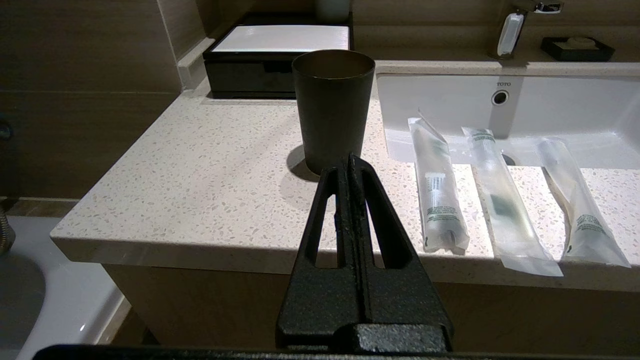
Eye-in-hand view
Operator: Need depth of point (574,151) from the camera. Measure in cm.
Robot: Close to 61.0 centimetres.
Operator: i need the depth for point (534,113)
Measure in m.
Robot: About 0.625 metres.
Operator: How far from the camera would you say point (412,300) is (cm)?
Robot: The camera is 7.6 centimetres from point (412,300).
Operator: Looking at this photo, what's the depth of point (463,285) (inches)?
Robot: I'd say 12.0 inches.
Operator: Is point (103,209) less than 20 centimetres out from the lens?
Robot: No.
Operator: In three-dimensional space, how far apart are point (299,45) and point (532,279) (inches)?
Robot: Estimated: 16.5 inches.
